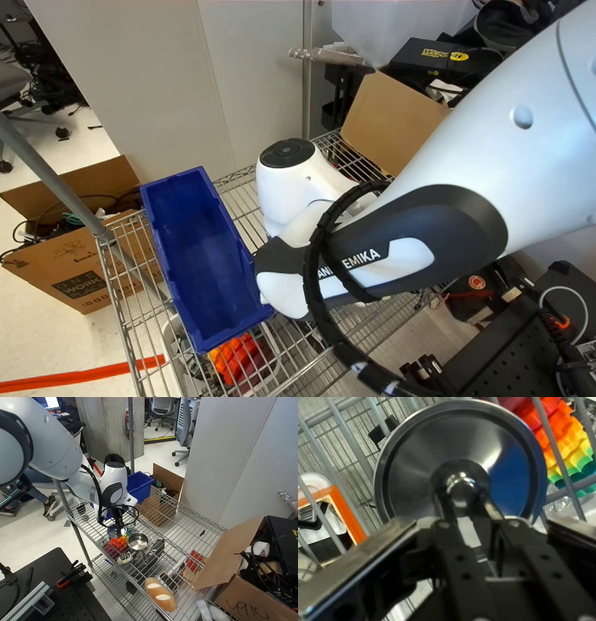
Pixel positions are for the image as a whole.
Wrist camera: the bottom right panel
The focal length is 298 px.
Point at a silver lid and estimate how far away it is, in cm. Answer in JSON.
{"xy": [420, 453], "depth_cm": 18.0}
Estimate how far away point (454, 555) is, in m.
0.10
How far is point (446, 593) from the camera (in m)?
0.09
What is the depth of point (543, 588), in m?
0.09
